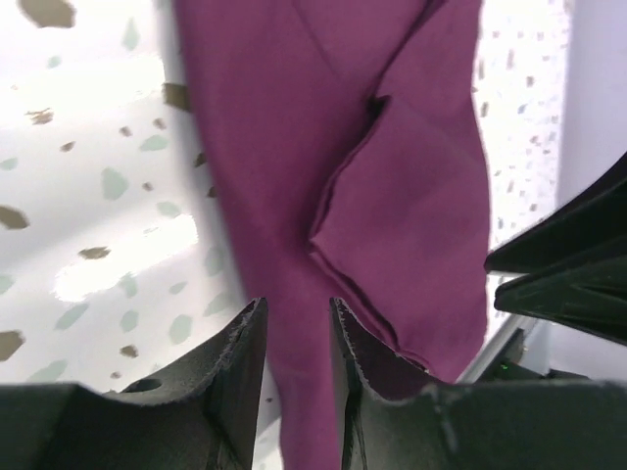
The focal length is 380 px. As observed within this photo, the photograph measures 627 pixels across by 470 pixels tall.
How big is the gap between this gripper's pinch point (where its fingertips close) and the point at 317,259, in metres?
0.061

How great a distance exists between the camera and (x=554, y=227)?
0.200 metres

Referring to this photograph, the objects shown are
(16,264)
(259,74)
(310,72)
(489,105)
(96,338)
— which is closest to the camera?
(16,264)

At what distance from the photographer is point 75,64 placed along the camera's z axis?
0.550 ft

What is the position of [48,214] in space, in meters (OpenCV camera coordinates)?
(-0.124, -0.011, 0.172)

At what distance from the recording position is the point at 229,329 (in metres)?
0.108

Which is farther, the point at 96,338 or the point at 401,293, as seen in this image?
the point at 401,293

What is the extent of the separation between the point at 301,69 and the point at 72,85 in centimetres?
13.2

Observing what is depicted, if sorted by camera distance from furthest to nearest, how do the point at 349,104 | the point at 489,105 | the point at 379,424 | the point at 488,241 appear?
the point at 489,105
the point at 488,241
the point at 349,104
the point at 379,424

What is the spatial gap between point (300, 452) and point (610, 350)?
80.8cm

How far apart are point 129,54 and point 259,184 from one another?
88 millimetres

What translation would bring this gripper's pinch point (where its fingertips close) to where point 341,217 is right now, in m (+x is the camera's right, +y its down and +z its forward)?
(0.020, -0.036, 0.068)

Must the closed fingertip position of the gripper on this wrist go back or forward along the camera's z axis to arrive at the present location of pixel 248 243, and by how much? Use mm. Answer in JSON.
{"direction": "forward", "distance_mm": 74}

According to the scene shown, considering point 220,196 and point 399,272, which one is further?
point 399,272

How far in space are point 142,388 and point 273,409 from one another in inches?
9.99

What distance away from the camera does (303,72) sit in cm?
24.8

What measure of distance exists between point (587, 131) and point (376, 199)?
583 mm

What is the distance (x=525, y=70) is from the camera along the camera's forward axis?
1.611 feet

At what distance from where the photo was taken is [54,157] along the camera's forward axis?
0.169 m

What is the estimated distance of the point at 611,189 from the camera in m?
0.182

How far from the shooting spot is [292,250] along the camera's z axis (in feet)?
0.728

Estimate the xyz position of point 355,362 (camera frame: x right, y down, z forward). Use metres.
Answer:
(0.008, 0.028, 0.084)

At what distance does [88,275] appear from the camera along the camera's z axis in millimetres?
188

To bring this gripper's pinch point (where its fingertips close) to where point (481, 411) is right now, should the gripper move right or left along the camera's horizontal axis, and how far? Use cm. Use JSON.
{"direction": "right", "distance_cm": 2.2}

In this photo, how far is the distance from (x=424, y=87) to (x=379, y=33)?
7.0cm

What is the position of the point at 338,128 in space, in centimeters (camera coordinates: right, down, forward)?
(1.3, -7.6, 26.6)

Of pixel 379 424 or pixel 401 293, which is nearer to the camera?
pixel 379 424
